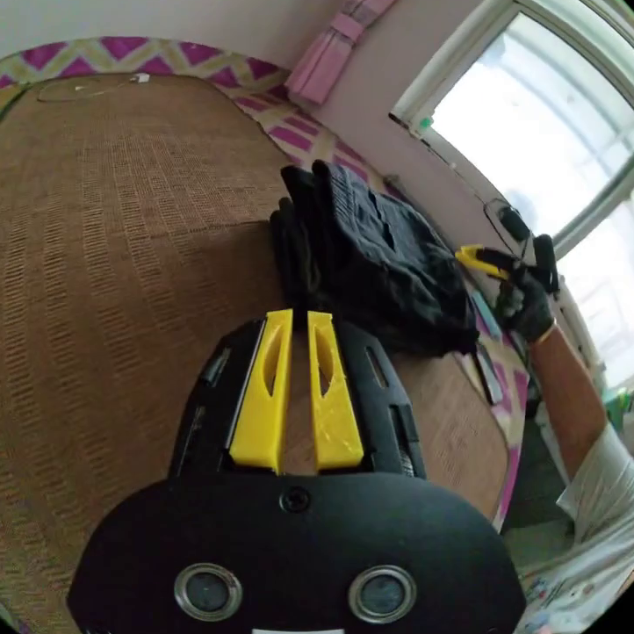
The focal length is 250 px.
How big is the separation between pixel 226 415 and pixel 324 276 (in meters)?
0.254

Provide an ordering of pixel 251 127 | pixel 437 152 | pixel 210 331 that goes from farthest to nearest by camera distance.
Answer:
pixel 437 152, pixel 251 127, pixel 210 331

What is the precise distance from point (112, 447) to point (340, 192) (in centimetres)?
41.1

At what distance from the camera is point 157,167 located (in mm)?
347

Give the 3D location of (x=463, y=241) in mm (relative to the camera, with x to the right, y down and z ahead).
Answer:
(702, -352, 1039)

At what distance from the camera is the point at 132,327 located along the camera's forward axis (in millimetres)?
207

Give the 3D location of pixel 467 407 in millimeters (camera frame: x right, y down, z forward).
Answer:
(306, 182, 433)

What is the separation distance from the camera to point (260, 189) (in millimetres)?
463

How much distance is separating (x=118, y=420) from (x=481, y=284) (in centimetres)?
121.8

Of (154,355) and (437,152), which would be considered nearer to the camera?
(154,355)

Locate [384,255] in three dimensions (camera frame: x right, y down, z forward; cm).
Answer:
(9.2, -8.3, 32.4)

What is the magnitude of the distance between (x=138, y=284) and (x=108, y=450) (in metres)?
0.176

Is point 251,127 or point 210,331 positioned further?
point 251,127

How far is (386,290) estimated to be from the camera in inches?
12.66

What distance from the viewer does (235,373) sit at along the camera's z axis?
0.278 feet

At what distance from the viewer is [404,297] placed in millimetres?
334

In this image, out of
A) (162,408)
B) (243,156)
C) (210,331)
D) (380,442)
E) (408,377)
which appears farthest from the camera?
(243,156)

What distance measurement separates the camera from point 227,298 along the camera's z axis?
28.7 cm

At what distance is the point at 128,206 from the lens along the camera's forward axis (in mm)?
274

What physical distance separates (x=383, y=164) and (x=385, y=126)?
226 mm

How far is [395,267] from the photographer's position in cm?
32.1

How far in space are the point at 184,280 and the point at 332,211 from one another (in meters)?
0.206

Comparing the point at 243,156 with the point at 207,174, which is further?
the point at 243,156
